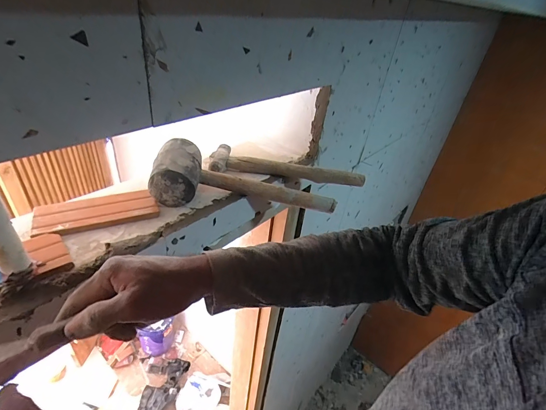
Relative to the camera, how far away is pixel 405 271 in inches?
13.20

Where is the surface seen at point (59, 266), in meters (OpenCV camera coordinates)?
(-0.235, 0.068, 0.340)

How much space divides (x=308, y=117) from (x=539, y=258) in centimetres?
45.3

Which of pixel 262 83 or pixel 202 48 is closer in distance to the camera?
pixel 202 48

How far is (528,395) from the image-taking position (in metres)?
0.181

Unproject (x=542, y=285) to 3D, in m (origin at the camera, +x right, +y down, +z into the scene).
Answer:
(0.181, 0.054, 0.207)

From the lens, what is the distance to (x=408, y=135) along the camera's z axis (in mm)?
1174

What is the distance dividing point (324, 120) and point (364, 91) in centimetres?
16.2

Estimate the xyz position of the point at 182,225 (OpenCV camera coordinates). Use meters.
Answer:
(-0.126, 0.028, 0.429)

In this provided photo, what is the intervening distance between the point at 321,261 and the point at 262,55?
10.32 inches

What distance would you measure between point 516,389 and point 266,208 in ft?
1.413

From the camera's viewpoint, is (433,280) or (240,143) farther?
(240,143)

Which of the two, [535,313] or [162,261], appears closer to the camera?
[535,313]

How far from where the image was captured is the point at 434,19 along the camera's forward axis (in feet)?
2.742

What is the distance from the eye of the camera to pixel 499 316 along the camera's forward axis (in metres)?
0.227

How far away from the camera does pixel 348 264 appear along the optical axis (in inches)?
13.53

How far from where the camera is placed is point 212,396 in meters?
2.405

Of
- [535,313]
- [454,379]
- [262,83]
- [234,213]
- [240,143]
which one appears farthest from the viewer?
[240,143]

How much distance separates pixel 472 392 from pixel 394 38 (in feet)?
2.272

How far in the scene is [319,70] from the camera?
0.501 m

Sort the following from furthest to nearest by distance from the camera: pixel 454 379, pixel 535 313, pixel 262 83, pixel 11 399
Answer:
1. pixel 262 83
2. pixel 11 399
3. pixel 454 379
4. pixel 535 313

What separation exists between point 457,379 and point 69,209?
470mm

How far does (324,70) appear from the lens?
1.686 ft
